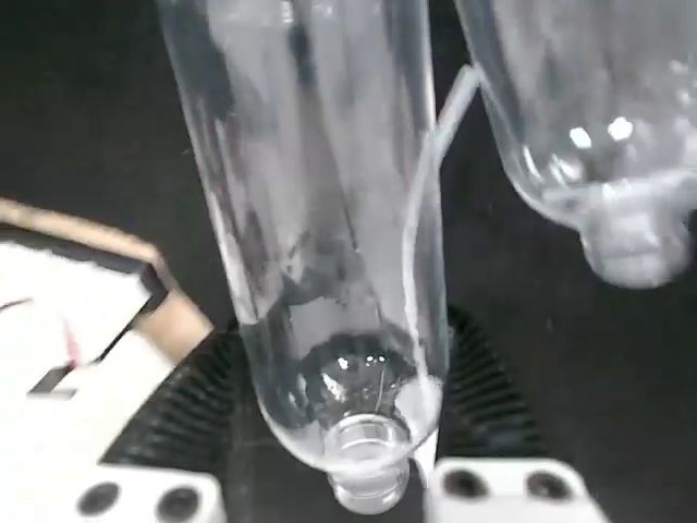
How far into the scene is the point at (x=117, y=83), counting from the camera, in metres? 0.137 m
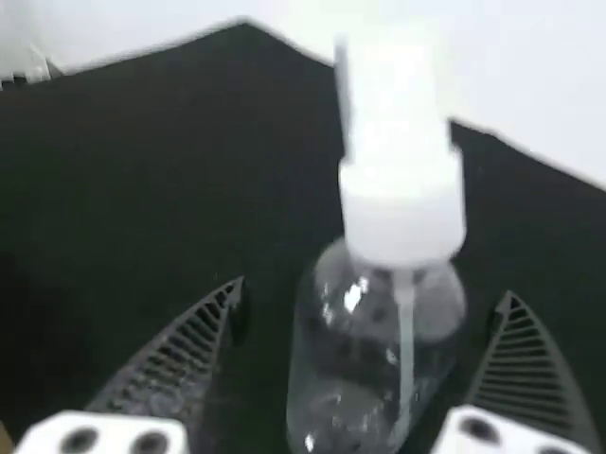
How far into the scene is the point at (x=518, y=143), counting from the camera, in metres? 0.355 m
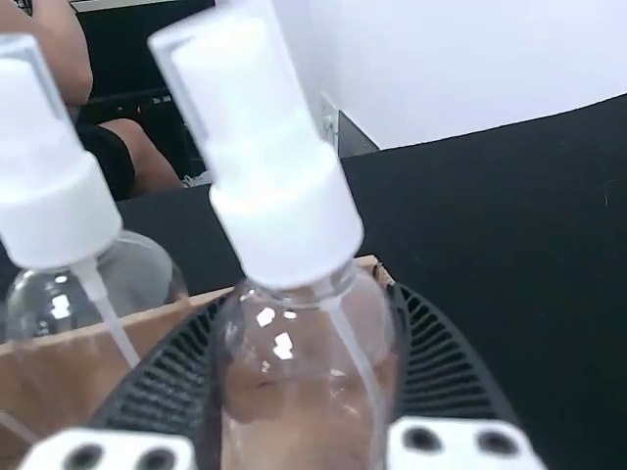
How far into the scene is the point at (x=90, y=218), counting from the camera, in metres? 0.095 m
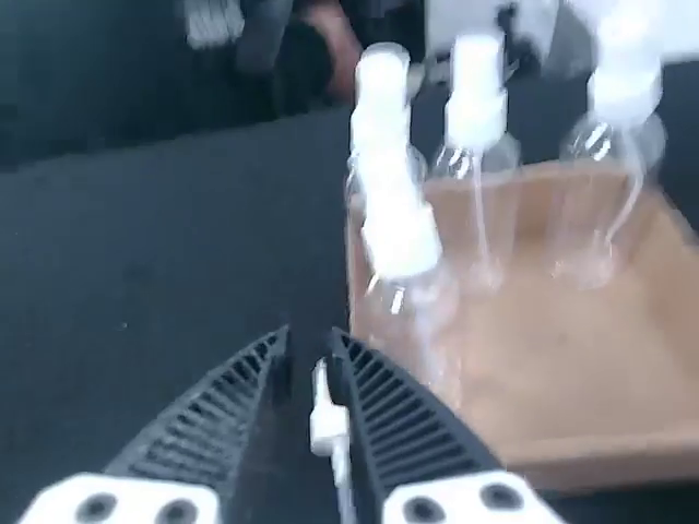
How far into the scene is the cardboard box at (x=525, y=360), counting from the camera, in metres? 0.247 m
